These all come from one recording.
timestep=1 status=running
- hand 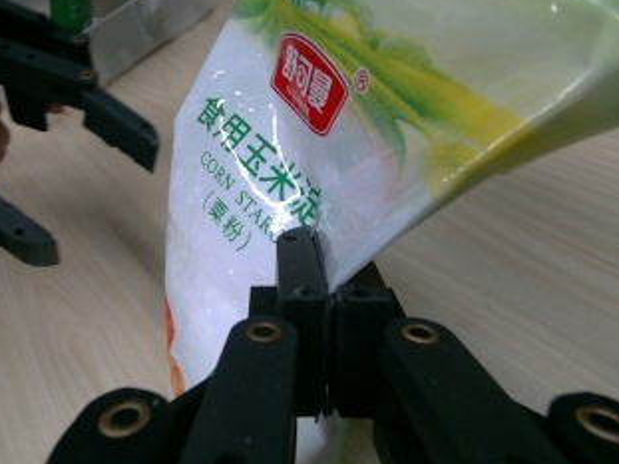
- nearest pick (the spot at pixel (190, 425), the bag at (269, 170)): The spot at pixel (190, 425)
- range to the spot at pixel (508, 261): 8.2 in
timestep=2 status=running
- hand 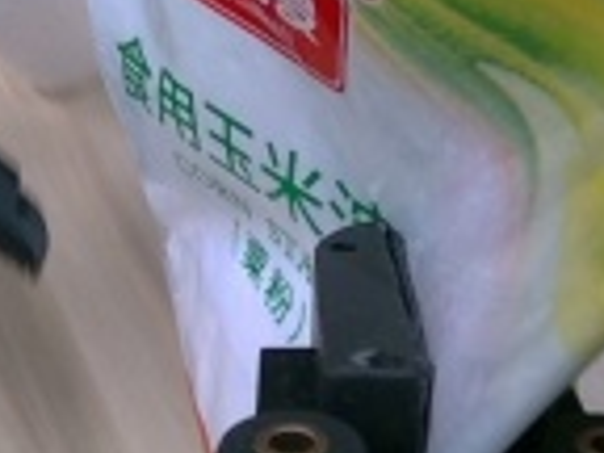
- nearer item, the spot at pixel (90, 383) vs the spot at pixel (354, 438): The spot at pixel (354, 438)
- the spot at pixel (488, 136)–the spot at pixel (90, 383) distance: 8.0 in
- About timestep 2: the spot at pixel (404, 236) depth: 3.9 in
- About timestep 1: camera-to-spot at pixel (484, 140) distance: 2.7 in
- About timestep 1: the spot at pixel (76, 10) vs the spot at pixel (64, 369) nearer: The spot at pixel (64, 369)
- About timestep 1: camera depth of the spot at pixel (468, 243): 8.5 in
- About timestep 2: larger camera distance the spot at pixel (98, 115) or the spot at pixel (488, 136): The spot at pixel (98, 115)
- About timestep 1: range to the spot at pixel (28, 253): 5.8 in
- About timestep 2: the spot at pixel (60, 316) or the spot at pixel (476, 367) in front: The spot at pixel (476, 367)
